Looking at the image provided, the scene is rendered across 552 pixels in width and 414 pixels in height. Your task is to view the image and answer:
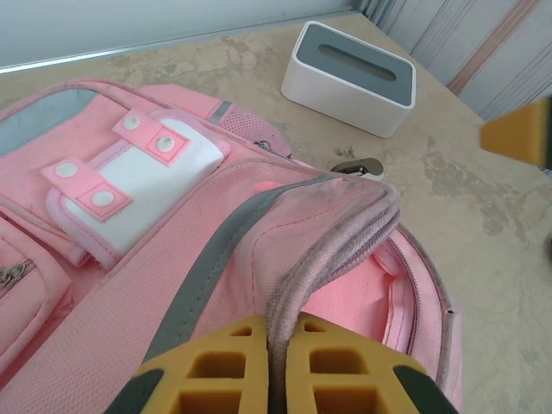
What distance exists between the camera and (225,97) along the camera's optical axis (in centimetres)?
45.1

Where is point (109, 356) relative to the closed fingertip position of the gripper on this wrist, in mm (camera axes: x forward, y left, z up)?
(53, 73, -33)

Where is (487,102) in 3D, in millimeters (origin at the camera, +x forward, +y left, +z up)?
(640, -414, 197)

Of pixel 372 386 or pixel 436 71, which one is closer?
pixel 372 386

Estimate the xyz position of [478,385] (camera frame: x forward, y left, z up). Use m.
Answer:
(0.327, -0.203, -0.178)

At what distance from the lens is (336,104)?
1.524 ft

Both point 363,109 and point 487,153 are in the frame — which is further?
point 487,153

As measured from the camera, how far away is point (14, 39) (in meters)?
0.419

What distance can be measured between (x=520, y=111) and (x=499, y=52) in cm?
54.0

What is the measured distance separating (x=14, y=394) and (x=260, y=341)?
131 millimetres

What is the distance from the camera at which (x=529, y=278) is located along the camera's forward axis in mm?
422

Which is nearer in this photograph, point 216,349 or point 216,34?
point 216,349

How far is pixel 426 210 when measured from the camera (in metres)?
0.438

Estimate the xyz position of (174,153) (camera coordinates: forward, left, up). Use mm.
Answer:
(240, 70, 37)

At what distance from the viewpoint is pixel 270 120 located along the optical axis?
1.476 ft

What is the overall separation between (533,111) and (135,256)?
0.765ft

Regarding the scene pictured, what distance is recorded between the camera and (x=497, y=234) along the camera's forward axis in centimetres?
44.9

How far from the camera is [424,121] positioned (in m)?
0.545

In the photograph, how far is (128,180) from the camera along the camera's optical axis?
22.4 centimetres

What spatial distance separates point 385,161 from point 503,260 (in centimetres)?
19.5

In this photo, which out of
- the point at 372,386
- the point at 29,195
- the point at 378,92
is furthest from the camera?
the point at 378,92

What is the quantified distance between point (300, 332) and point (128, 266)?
0.146m

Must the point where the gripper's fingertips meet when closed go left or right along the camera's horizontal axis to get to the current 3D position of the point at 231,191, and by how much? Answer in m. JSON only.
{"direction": "left", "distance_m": 0.029}

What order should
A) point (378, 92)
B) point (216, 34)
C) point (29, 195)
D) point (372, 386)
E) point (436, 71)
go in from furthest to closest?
1. point (436, 71)
2. point (216, 34)
3. point (378, 92)
4. point (29, 195)
5. point (372, 386)

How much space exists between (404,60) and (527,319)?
385 mm

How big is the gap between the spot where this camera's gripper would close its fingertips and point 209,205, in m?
0.139

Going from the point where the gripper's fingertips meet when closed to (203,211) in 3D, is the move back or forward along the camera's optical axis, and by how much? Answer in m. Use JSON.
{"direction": "forward", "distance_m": 0.125}
